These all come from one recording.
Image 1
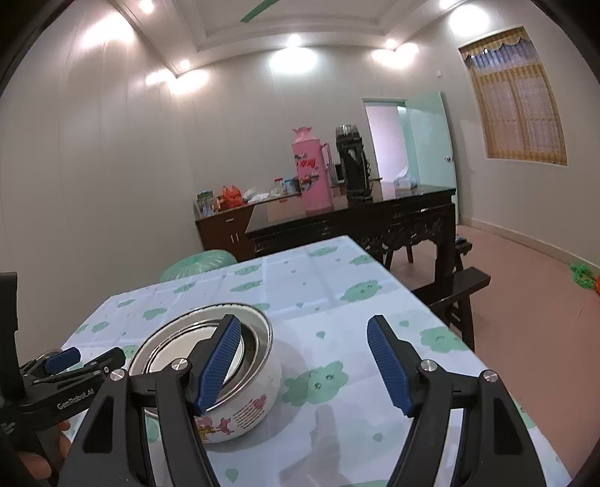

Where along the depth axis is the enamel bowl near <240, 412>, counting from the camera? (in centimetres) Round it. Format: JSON {"answer_cm": 13}
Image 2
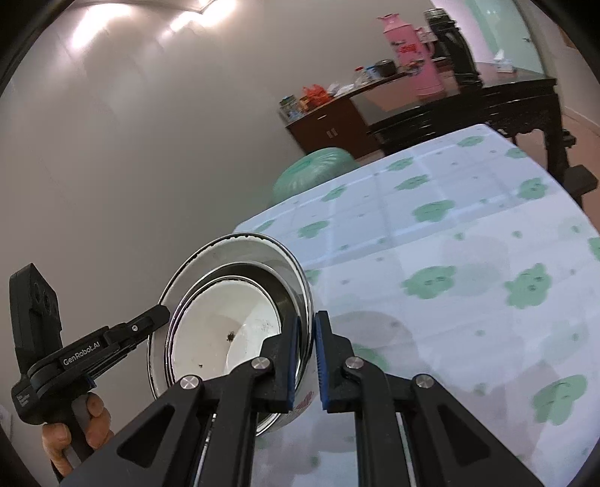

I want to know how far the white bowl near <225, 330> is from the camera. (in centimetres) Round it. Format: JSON {"answer_cm": 18}
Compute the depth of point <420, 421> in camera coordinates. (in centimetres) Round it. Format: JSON {"answer_cm": 5}
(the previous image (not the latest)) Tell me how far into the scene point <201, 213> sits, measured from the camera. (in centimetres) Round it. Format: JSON {"answer_cm": 257}
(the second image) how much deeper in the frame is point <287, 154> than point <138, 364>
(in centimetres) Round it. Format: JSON {"answer_cm": 156}
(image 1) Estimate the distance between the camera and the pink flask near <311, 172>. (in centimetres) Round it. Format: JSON {"answer_cm": 88}
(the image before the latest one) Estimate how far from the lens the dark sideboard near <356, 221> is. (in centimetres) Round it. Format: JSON {"answer_cm": 85}
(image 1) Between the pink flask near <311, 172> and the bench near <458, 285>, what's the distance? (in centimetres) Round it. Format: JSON {"answer_cm": 76}
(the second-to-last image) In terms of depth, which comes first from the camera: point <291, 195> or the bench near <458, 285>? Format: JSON {"answer": "bench near <458, 285>"}
